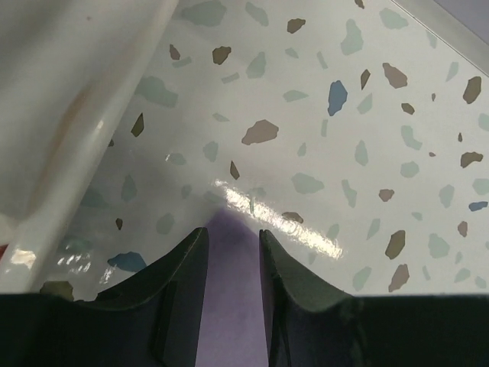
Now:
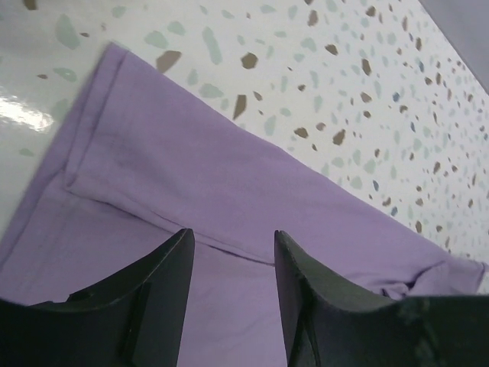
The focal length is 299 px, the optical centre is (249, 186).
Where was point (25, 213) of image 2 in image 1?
out of view
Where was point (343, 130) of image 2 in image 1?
out of view
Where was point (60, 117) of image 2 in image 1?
out of view
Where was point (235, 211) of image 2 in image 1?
out of view
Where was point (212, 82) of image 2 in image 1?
out of view
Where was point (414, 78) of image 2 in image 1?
out of view
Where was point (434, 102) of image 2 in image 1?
out of view
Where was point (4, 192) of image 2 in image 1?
out of view
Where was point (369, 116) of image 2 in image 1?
out of view
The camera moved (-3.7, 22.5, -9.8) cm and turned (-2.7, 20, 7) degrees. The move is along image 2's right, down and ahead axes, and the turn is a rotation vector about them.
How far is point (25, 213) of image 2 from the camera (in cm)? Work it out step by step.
In image 1: out of view, so can't triangulate
Depth ≈ 19.5 cm
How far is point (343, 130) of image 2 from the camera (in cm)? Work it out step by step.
In image 1: out of view, so can't triangulate
Depth ≈ 35.2 cm
